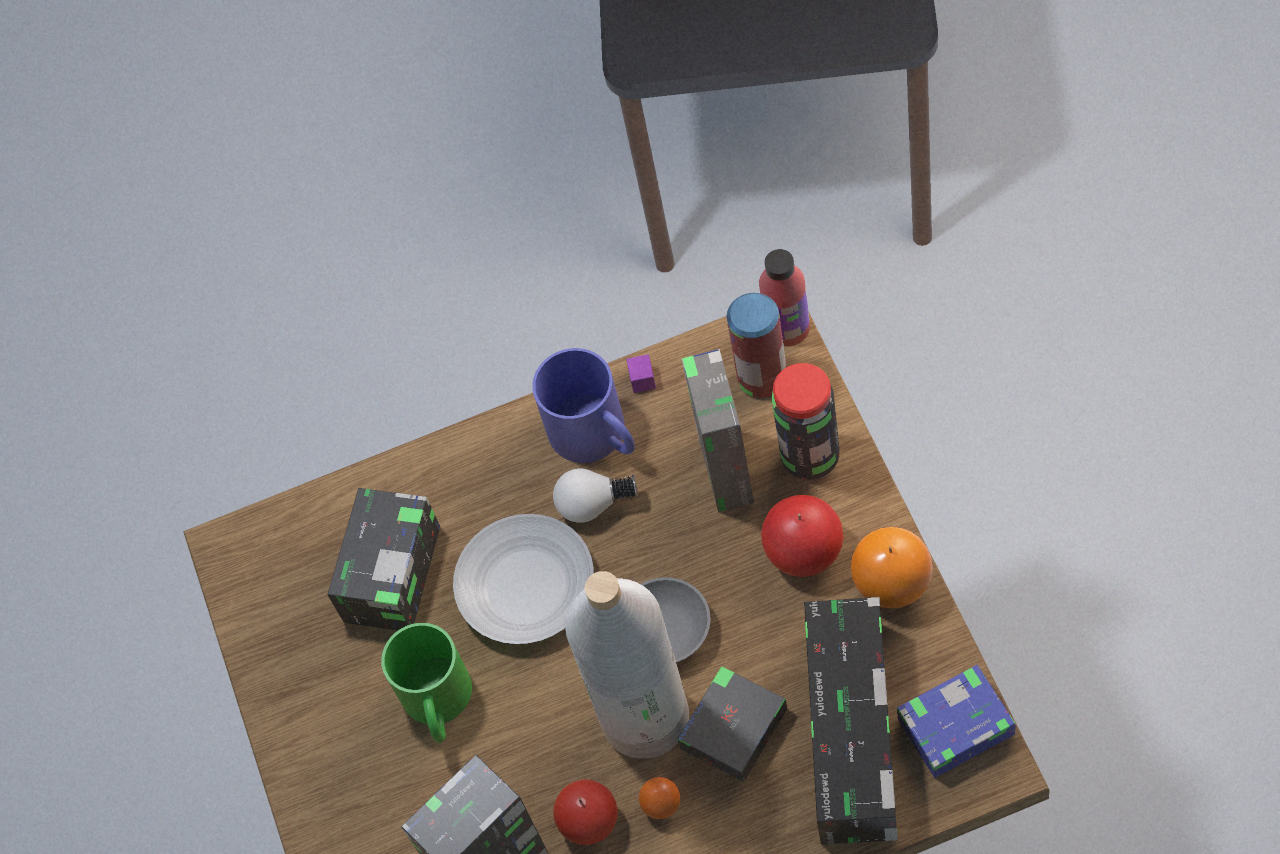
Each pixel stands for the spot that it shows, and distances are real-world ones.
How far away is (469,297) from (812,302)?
0.510 meters

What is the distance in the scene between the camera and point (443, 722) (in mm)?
2276

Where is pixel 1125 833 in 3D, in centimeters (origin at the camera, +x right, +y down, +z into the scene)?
(61.6, 51.5, 292.2)

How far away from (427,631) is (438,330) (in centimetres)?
119.1

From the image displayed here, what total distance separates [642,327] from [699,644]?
1.148 metres

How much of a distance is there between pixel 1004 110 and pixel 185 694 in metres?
1.476

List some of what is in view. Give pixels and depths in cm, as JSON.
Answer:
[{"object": "plate", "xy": [521, 578], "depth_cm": 236.0}]

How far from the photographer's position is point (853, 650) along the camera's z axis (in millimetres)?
2209

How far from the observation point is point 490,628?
2323 millimetres

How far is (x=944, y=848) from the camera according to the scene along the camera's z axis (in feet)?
9.652

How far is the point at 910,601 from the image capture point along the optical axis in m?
2.262

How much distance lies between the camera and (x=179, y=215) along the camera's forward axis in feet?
11.698

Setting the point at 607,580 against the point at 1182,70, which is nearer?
the point at 607,580

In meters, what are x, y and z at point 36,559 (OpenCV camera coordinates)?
(-0.866, 0.190, 3.307)

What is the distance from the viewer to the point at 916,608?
2.295 meters

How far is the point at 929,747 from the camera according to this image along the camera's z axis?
2.193 m

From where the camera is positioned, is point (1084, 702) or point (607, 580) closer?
point (607, 580)
